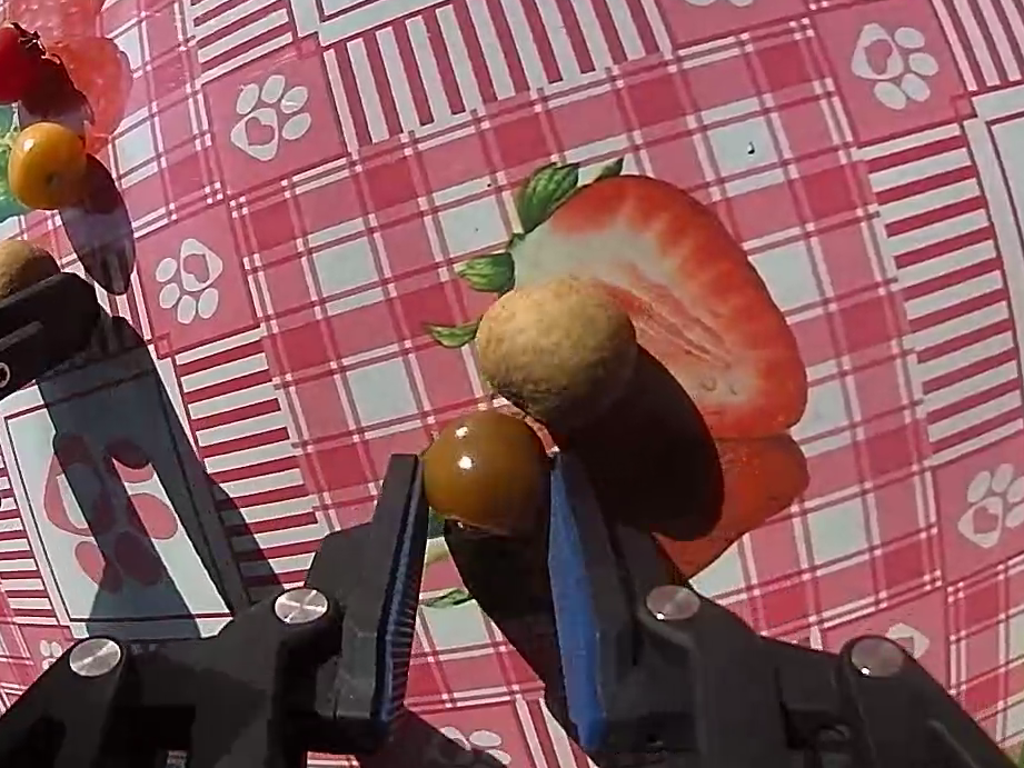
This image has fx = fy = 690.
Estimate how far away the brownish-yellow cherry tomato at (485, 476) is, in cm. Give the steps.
Actual span ≈ 2.1 cm
Edge pixels: (485, 408), (485, 534)
Span in pixels = 534 - 408 = 126 px
Distance = focal length · actual span / span in pixels = 690 · 2.1 / 126 = 11.5 cm
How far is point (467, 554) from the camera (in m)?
0.133
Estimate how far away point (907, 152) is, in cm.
11.3
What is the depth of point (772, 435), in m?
0.120
